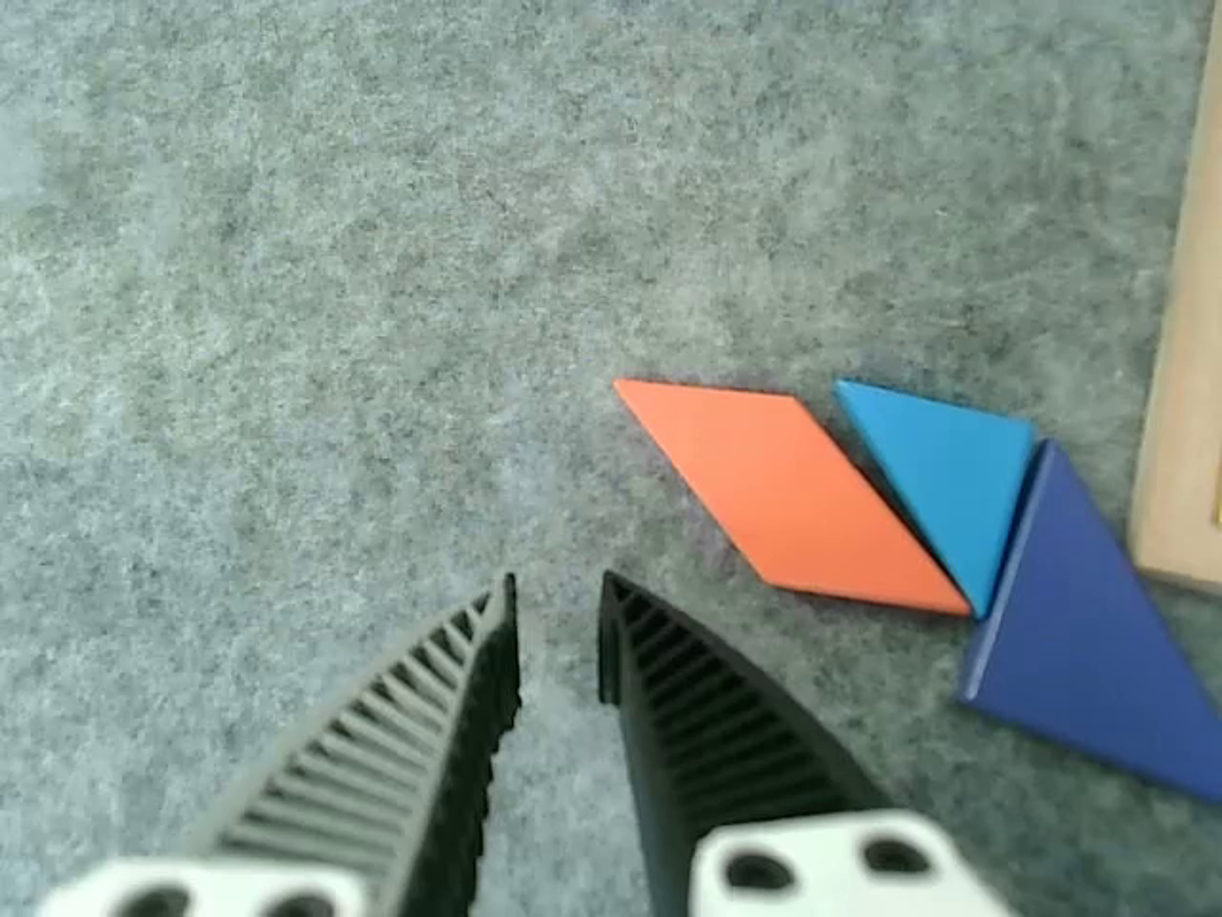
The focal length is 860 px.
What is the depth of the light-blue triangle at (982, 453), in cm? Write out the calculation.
Actual size ~ 2.4 cm
Edge pixels: (903, 503), (1027, 425)
Apparent size = sqrt((1027 - 903)**2 + (503 - 425)**2) = 146 px
Depth = focal length * actual size / apparent size = 860 * 2.4 / 146 = 14.1 cm
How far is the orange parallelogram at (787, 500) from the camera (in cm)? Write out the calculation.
Actual size ~ 2.5 cm
Edge pixels: (735, 546), (843, 454)
Apparent size = sqrt((843 - 735)**2 + (546 - 454)**2) = 142 px
Depth = focal length * actual size / apparent size = 860 * 2.5 / 142 = 15.1 cm
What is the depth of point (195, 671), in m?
0.17
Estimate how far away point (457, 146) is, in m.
0.19
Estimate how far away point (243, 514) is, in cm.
17.6
